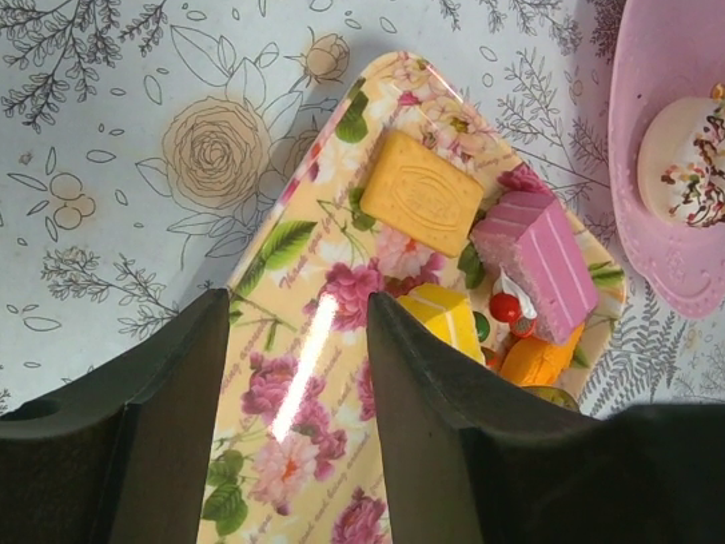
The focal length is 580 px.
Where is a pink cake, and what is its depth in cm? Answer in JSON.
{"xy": [522, 235], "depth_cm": 24.0}
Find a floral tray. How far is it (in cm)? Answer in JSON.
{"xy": [294, 477], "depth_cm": 23.8}
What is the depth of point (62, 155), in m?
0.178
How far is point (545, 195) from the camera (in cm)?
25.0
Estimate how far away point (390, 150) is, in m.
0.224
